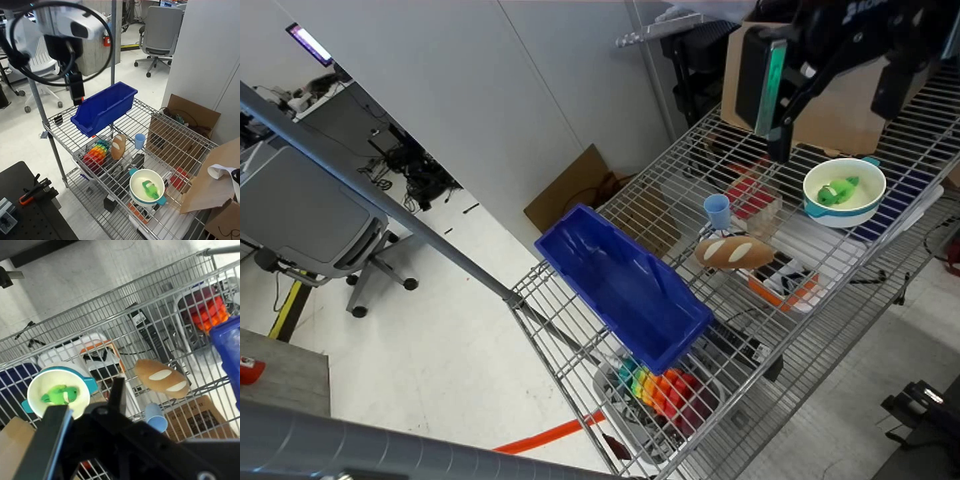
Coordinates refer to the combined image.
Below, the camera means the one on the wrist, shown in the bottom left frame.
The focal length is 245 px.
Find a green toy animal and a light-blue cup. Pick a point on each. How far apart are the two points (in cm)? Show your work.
Green toy animal: pixel (61, 394), depth ~ 52.6 cm
Light-blue cup: pixel (154, 412), depth ~ 55.7 cm
Offset in the image plane ~ 20.5 cm
Depth offset = 55.7 - 52.6 = 3.1 cm
Straight-line distance = sqrt(offset in the image plane**2 + depth offset**2) = sqrt(20.5**2 + 3.1**2) = 20.7 cm
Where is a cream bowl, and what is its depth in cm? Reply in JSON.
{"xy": [50, 377], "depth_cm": 51.5}
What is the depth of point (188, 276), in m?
1.11
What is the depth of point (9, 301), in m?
1.12
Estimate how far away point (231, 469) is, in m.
0.08
